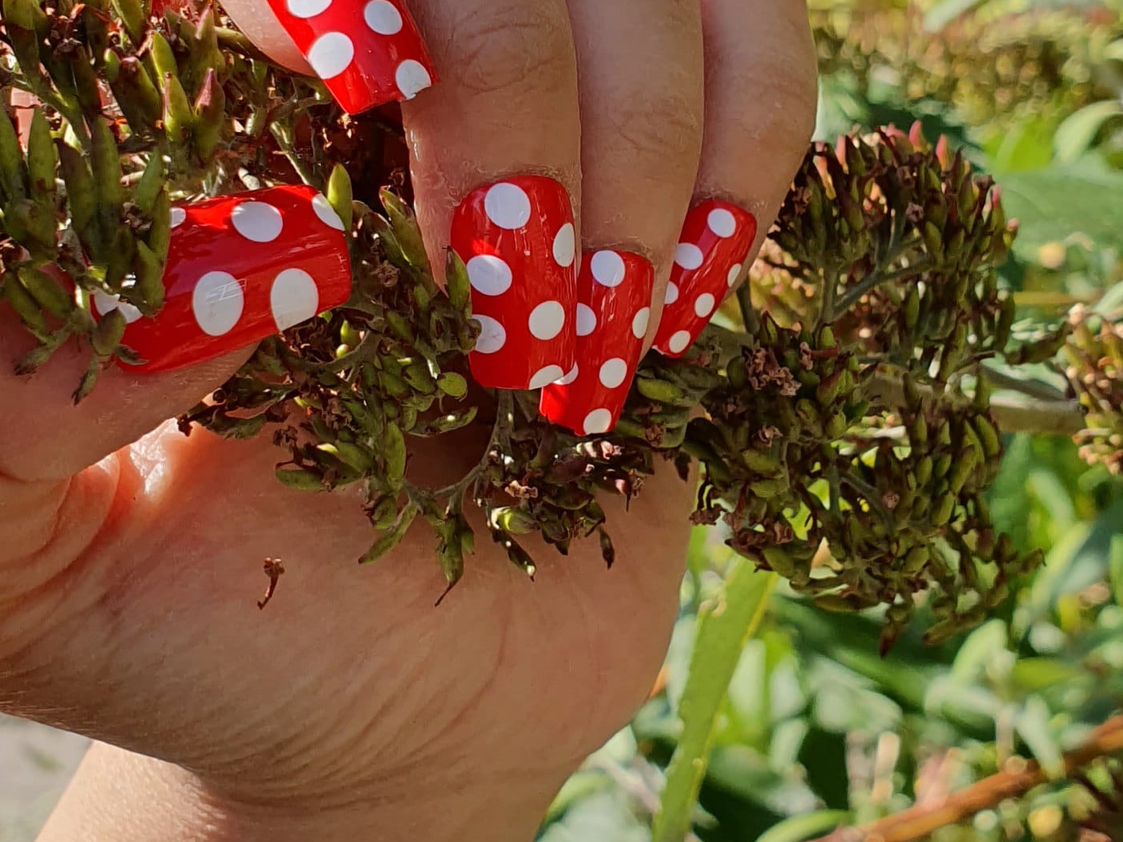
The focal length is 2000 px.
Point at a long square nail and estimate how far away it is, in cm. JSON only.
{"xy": [239, 274], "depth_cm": 18.7}
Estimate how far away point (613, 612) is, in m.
0.271
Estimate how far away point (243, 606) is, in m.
0.250
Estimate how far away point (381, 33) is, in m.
0.204
